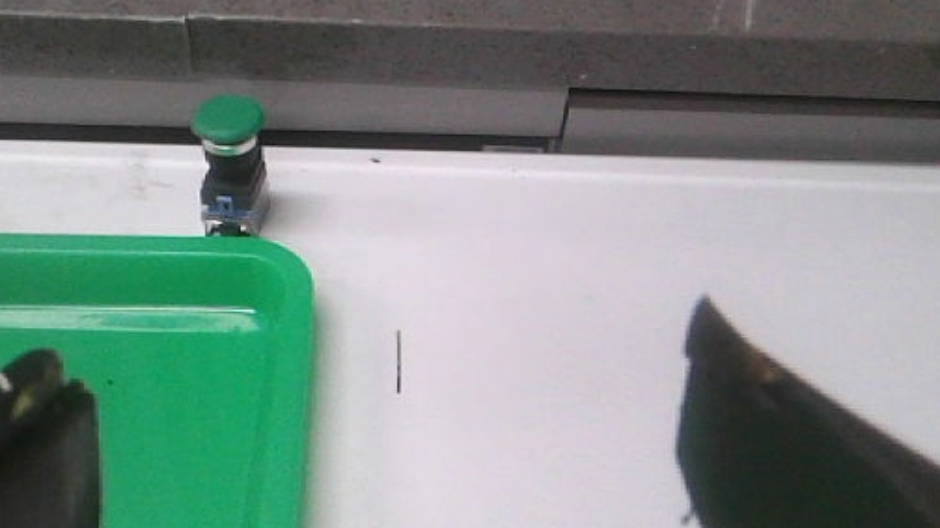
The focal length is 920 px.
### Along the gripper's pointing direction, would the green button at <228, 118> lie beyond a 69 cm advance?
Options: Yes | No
No

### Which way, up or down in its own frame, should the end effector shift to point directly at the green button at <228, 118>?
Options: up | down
down

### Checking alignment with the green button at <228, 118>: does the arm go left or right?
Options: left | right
left

